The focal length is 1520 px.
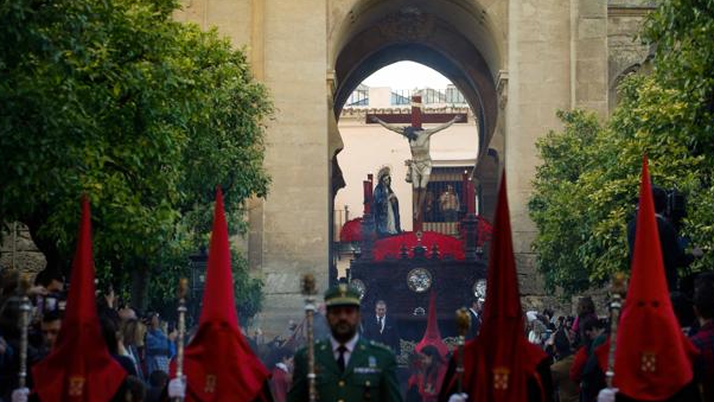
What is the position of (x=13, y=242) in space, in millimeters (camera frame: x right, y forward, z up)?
(-8513, 37788, -1029)

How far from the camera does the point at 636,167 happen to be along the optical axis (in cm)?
2859

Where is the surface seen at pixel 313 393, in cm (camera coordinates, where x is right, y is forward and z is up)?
(-29, 1013, -128)

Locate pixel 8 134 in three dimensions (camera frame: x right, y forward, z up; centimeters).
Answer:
(-428, 1872, 82)

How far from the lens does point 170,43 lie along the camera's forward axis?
23.8 metres

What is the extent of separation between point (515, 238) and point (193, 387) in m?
29.5

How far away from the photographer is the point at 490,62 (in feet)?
149

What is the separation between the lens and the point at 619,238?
94.6 feet

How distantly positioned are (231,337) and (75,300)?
1229 mm

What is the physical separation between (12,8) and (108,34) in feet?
14.1

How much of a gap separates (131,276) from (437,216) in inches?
1466

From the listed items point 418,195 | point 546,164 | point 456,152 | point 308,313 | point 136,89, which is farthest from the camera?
point 456,152

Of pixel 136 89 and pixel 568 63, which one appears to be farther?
pixel 568 63

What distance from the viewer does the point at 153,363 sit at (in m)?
19.2

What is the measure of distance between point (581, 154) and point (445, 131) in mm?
37958

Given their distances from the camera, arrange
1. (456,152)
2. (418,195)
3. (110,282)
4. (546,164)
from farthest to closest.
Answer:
(456,152) > (418,195) > (546,164) > (110,282)

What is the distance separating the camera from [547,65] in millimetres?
41121

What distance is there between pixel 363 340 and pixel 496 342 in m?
1.05

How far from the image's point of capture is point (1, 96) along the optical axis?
1830 centimetres

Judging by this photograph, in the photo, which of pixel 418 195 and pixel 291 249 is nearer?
pixel 291 249

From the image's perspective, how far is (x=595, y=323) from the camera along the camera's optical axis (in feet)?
50.8

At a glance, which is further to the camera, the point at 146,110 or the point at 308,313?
the point at 146,110

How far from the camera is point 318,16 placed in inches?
1614
